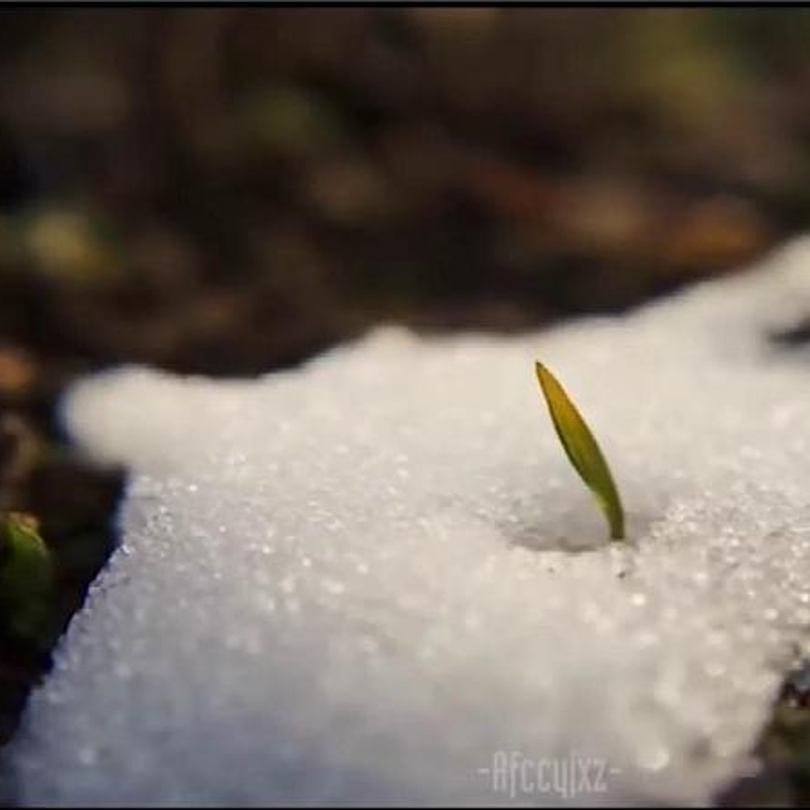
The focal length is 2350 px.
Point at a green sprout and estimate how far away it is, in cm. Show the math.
Location: (582, 450)
Opposite edges: (539, 361), (626, 535)
Apparent size = √((626 - 539)² + (535 - 361)²) = 195 px
True size ≈ 2.2 cm
Distance from the camera = focal length × true size / apparent size = 2350 × 2.2 / 195 = 26.5 cm
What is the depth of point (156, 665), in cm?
24.2
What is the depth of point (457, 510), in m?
0.264
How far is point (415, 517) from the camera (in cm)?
26.0
